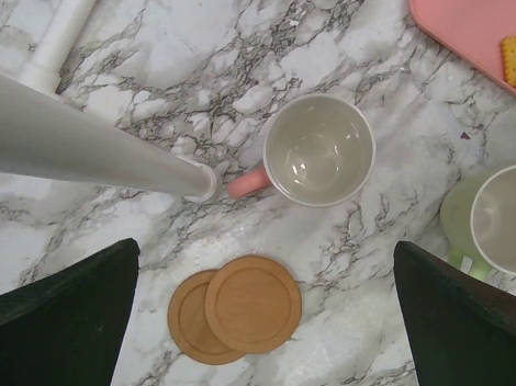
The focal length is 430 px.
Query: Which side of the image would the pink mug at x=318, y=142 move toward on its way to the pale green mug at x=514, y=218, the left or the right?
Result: right
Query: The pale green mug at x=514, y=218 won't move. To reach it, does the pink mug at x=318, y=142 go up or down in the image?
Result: down
